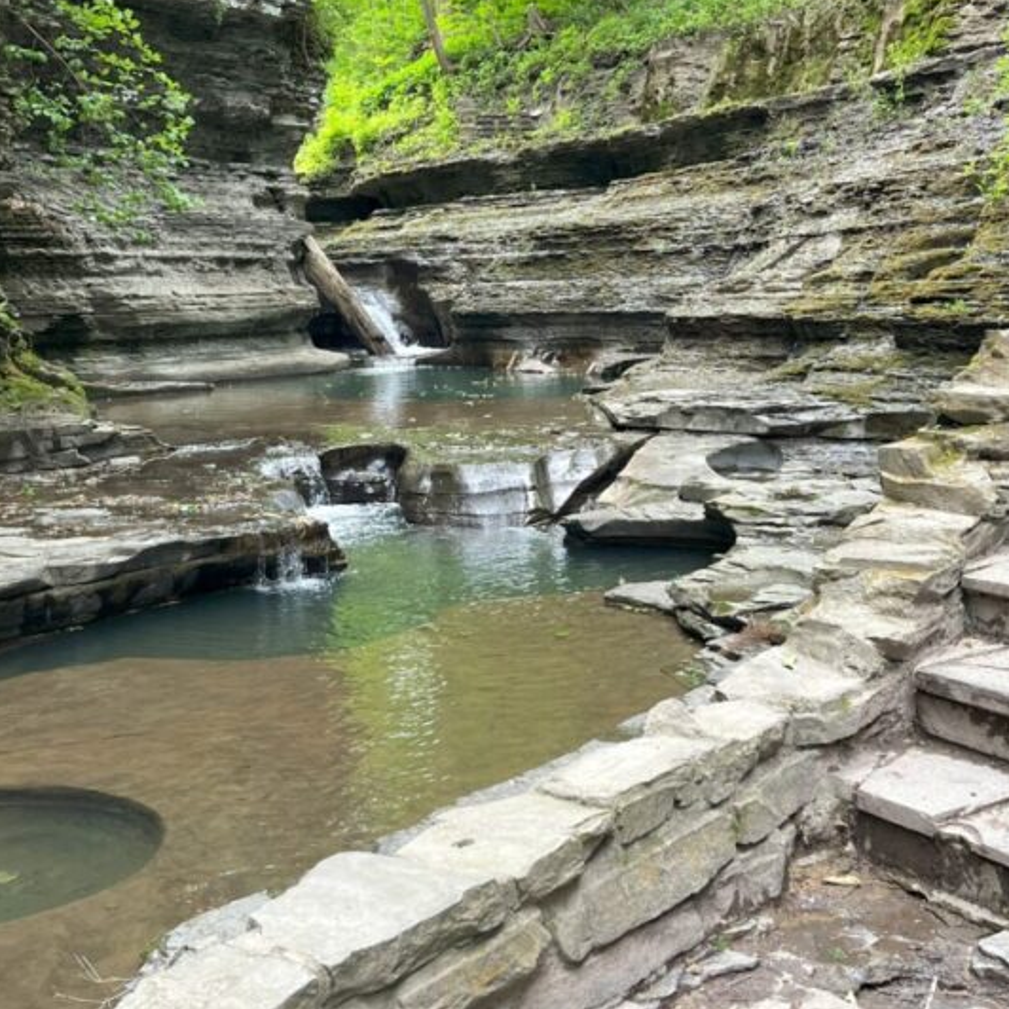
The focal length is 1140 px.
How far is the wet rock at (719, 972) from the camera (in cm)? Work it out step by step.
Edges: (686, 983), (761, 960)
True size ≈ 20.3 cm
Size in pixels = sqrt((761 - 686)^2 + (983 - 960)^2) = 78 px
Depth = focal length * true size / size in pixels = 1140 * 20.3 / 78 = 296.7 cm
